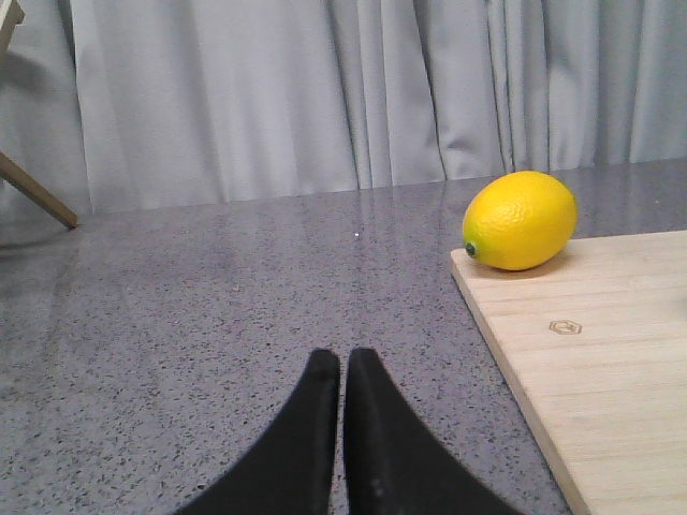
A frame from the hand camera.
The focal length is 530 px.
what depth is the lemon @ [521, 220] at The depth is 35.0cm.
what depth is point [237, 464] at The depth is 7.1cm.
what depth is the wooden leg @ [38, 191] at The depth is 61.1cm.
